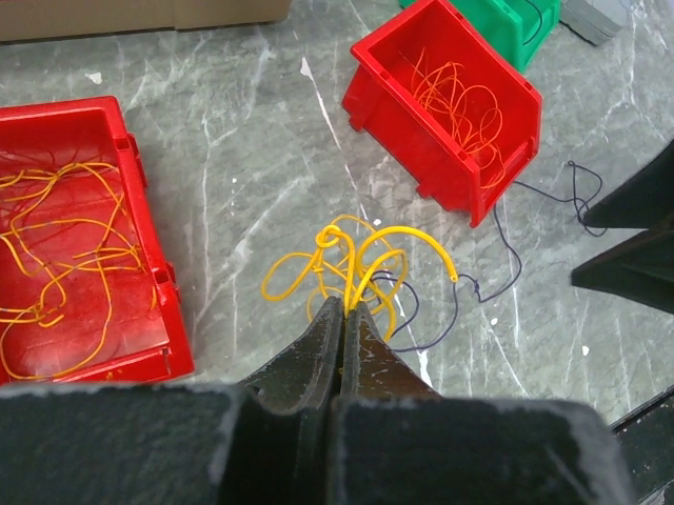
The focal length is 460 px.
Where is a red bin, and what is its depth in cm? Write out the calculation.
Position in the image: (427, 37)
Opposite edges: (369, 33), (514, 178)
Size in the image = √((514 − 369)² + (178 − 33)²) = 205 px
True size ≈ 18.7 cm
Distance from the camera = focal length × true size ÷ size in the image = 460 × 18.7 ÷ 205 = 42.0 cm
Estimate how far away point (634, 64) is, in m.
0.61
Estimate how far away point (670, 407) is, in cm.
46.2
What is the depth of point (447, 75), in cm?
44.1
